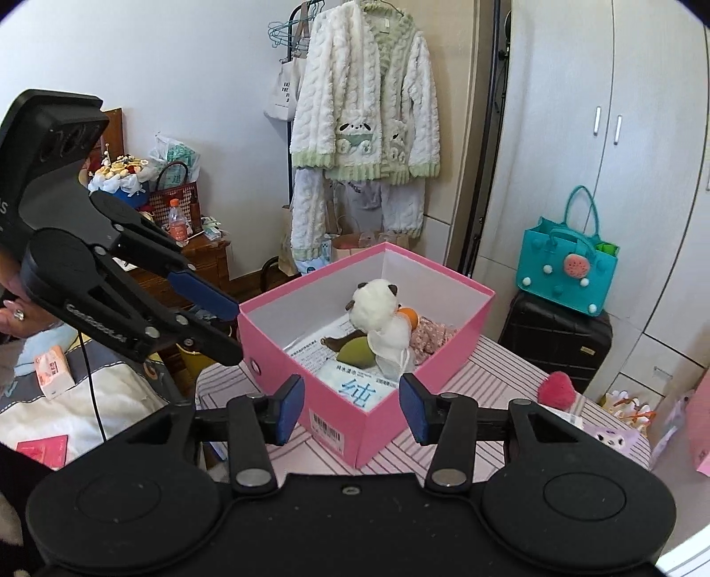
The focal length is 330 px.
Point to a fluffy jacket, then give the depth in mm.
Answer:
(368, 98), 888 mm

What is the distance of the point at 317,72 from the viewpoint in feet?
2.579

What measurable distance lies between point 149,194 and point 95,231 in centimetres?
117.4

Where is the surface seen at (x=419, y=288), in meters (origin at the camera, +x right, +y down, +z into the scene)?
(0.111, -0.031, 0.527)

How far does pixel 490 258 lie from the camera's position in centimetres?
112.8

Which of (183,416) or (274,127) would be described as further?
(274,127)

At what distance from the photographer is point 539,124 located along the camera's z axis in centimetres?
80.3

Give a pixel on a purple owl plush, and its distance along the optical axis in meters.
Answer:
[615,435], 0.309 meters

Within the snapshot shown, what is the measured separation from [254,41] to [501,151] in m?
1.138

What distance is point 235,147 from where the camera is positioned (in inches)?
51.57

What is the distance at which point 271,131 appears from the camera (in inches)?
54.10

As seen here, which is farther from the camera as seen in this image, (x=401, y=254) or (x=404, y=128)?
(x=404, y=128)

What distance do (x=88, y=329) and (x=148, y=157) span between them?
1234 millimetres

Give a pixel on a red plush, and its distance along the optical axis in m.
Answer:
(557, 387), 0.392 m

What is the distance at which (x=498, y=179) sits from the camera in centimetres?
98.1

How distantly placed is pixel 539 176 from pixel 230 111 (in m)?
1.256

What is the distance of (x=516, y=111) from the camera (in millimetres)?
831

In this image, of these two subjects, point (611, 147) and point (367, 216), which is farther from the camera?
point (367, 216)

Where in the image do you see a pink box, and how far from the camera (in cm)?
(448,355), 37.2 cm

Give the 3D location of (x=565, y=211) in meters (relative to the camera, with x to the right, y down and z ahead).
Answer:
(0.693, -0.313, 0.871)

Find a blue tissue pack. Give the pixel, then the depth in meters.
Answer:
[355,384], 0.406 meters

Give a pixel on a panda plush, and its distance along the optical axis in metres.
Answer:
(375,304), 0.477 metres

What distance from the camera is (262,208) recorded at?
5.133 ft
